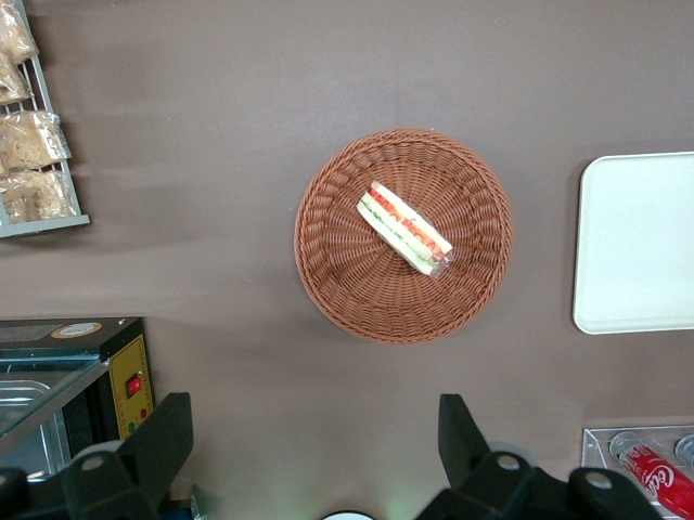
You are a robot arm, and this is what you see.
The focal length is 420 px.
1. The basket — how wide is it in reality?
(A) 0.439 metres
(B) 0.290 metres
(B) 0.290 metres
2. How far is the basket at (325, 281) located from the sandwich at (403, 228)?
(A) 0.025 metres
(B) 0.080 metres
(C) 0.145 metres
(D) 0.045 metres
(C) 0.145 metres
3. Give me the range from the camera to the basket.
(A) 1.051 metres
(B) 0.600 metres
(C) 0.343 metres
(B) 0.600 metres
